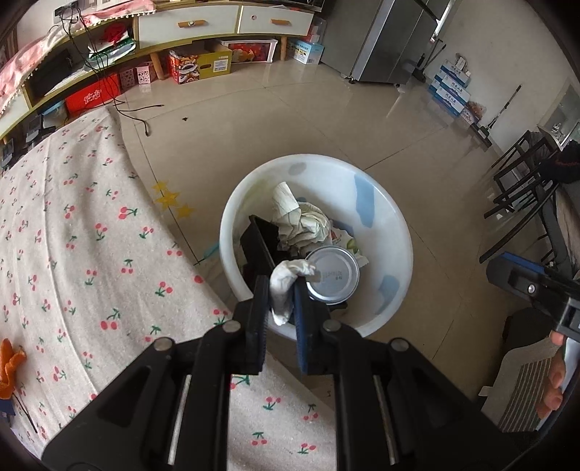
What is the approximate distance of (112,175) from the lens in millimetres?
166

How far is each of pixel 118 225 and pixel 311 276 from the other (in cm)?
15.3

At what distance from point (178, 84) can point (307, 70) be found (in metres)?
0.770

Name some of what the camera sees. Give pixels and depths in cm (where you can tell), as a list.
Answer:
- orange peel (11, 366)
- cherry-print cloth (73, 254)
- crumpled white tissue (286, 286): 10.9 cm
- white trash bucket (384, 225): 23.6 cm

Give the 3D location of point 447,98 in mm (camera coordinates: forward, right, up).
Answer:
(1729, 1971, 1526)

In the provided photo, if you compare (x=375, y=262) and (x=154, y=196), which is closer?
(x=375, y=262)

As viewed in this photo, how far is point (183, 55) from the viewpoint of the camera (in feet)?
2.326

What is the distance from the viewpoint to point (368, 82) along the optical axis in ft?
4.186

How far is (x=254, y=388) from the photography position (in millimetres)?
115

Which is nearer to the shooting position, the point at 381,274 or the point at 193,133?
the point at 381,274

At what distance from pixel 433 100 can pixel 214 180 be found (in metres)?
2.527

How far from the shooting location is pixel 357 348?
0.065 meters

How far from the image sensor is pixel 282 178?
237mm

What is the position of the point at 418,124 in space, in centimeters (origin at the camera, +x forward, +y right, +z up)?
(113.2, 89.5, 67.1)

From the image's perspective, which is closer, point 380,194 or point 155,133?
point 380,194

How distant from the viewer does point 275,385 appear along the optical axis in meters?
0.119

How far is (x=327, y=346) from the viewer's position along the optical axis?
7.2 cm

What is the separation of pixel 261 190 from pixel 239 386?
0.180 meters
